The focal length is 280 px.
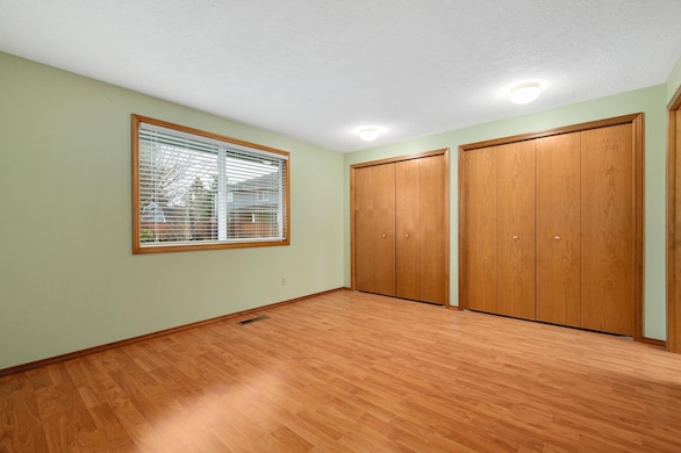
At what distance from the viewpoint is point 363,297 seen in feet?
15.4

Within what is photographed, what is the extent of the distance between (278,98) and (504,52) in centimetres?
209

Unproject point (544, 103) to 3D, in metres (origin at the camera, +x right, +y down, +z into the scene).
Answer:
(2.31, -1.40, 3.33)

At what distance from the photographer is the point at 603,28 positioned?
80.8 inches

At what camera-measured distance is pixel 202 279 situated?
3277mm

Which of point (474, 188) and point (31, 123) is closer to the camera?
point (31, 123)

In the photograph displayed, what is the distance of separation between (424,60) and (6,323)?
3.95 m

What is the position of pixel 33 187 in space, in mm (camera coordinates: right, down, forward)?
(-2539, -322, 2207)

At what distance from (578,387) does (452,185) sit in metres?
2.67

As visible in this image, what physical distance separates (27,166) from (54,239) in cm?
62

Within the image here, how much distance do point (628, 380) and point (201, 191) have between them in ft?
14.0

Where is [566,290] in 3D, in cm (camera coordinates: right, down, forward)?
(258, 74, 333)

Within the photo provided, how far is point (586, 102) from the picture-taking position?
3258mm

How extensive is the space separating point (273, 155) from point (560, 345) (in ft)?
13.3

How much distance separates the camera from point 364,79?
265 cm

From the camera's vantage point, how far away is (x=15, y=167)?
2.13 m

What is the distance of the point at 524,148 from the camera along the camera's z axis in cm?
360

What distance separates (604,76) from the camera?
2.72 metres

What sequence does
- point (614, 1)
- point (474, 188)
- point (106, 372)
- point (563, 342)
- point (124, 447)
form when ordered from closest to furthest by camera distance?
point (124, 447) < point (614, 1) < point (106, 372) < point (563, 342) < point (474, 188)

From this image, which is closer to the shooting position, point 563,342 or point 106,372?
point 106,372

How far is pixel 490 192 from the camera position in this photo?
12.6ft

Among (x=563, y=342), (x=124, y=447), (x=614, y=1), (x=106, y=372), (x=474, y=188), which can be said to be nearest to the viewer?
(x=124, y=447)

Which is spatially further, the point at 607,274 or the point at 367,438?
the point at 607,274
